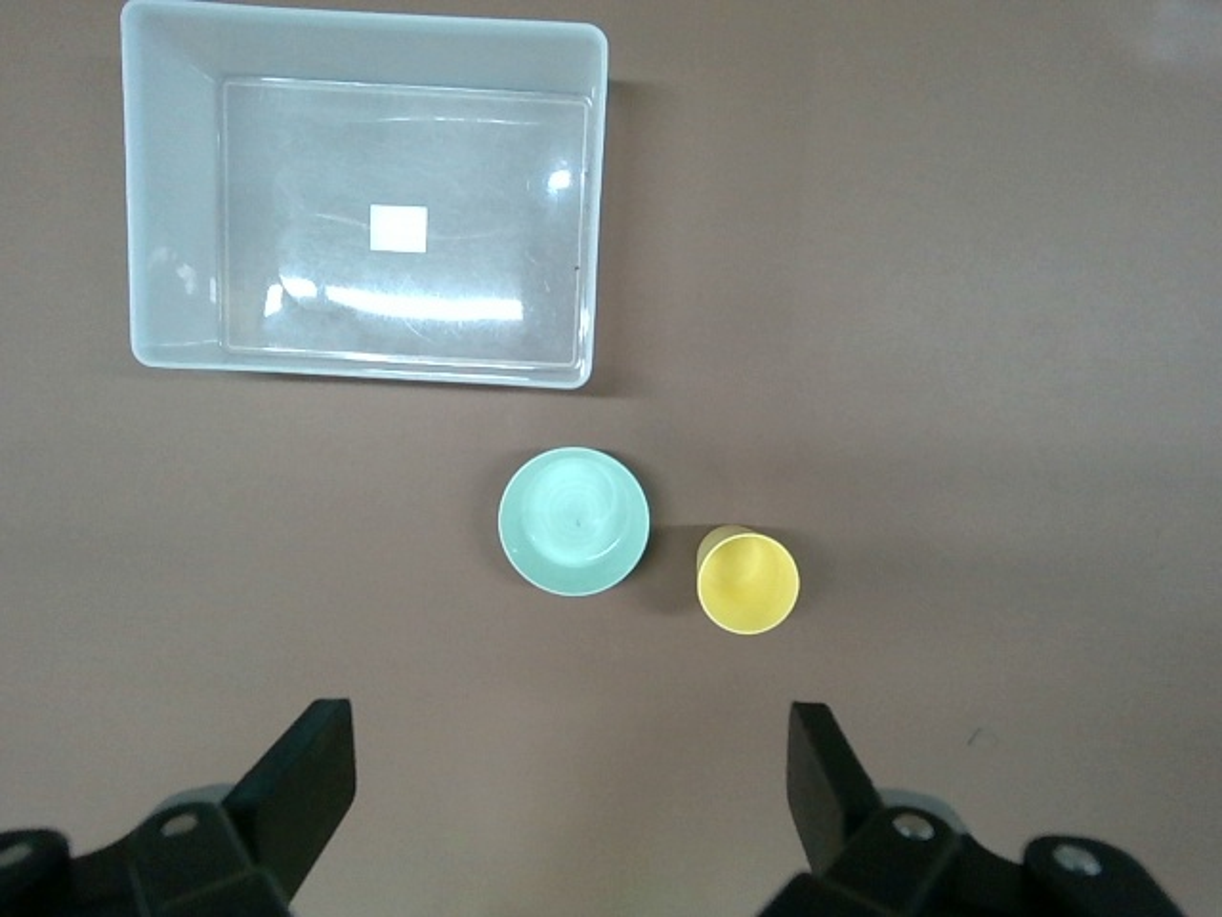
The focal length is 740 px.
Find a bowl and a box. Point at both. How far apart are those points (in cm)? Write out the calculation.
Bowl: at (575, 522), depth ≈ 63.0 cm
Box: at (174, 230), depth ≈ 54.0 cm
Offset across the image ≈ 36.5 cm
Depth offset = 63.0 - 54.0 = 9.0 cm
Straight-line distance = √(offset across the image² + depth offset²) = √(36.5² + 9.0²) = 37.6 cm
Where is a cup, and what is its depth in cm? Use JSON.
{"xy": [745, 583], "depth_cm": 59.7}
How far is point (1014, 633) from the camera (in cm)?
64.8
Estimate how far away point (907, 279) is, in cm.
60.7
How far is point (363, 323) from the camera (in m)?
0.606
